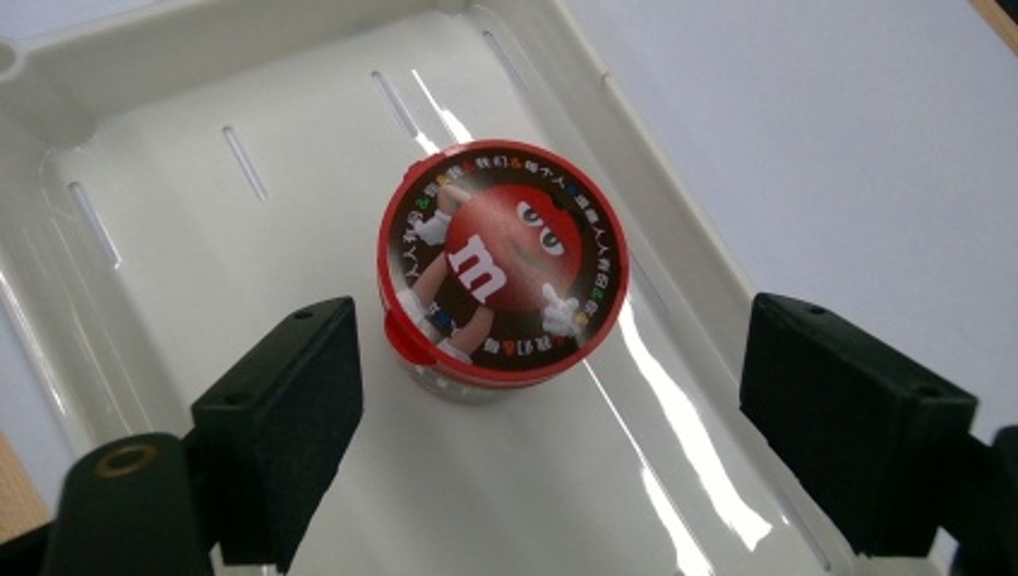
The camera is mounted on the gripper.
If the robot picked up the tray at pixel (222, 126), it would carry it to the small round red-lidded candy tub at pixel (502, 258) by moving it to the right in the frame.
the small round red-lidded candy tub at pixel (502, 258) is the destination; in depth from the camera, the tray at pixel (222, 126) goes closer
